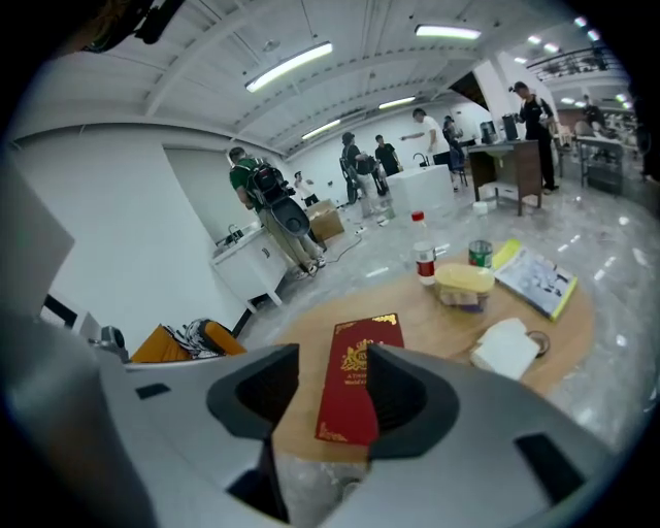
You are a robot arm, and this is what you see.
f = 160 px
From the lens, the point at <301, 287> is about 1.78 m away.
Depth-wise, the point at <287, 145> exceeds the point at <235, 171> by 2.68 m.
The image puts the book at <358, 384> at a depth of 0.26 m.
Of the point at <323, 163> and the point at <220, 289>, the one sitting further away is the point at <323, 163>.
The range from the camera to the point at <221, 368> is 0.06 m.
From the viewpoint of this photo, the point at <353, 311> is 0.50 m away.
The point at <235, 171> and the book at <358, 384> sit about 1.79 m from each other.
